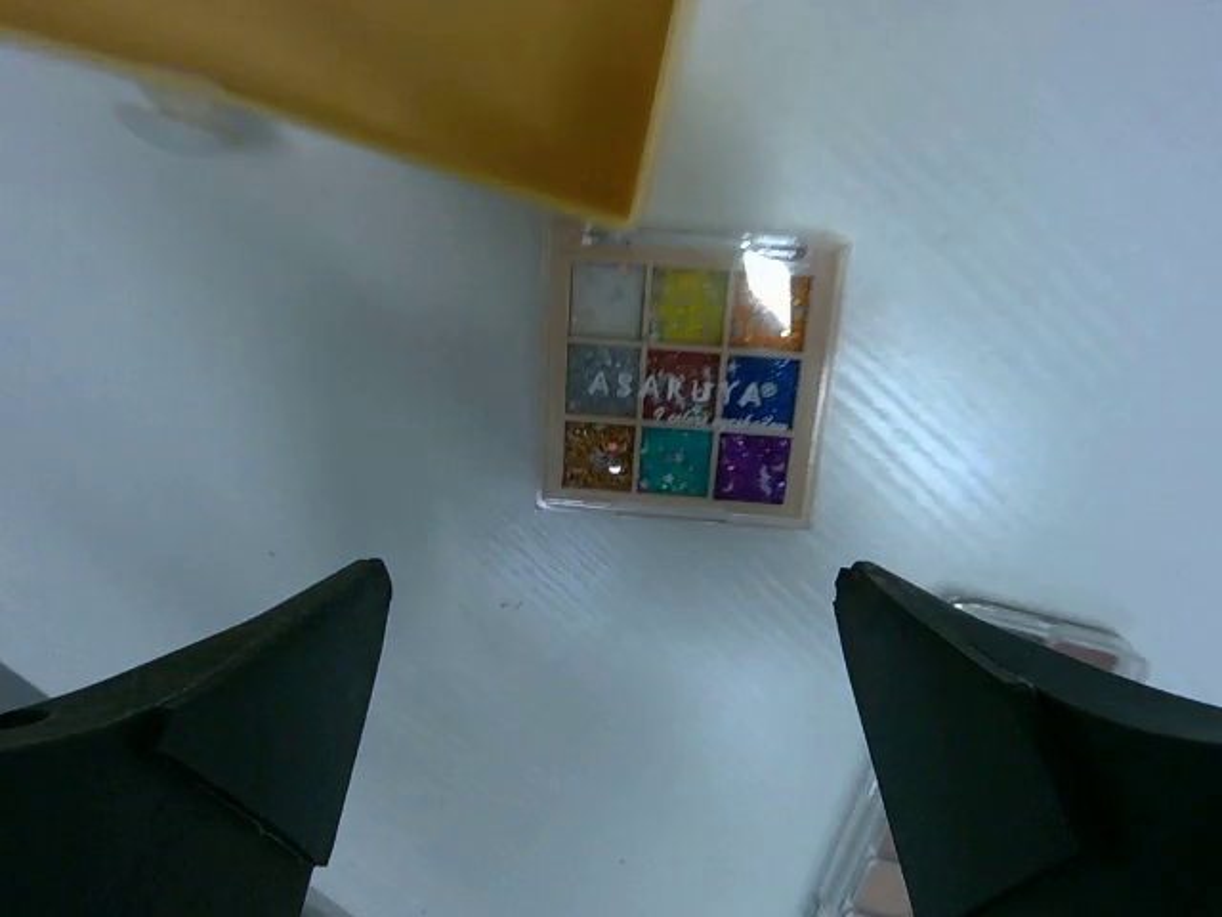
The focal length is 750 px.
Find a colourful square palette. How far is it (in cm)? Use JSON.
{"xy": [690, 342], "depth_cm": 18.2}
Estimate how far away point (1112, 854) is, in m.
0.067
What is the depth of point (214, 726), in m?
0.085
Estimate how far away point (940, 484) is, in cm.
19.1
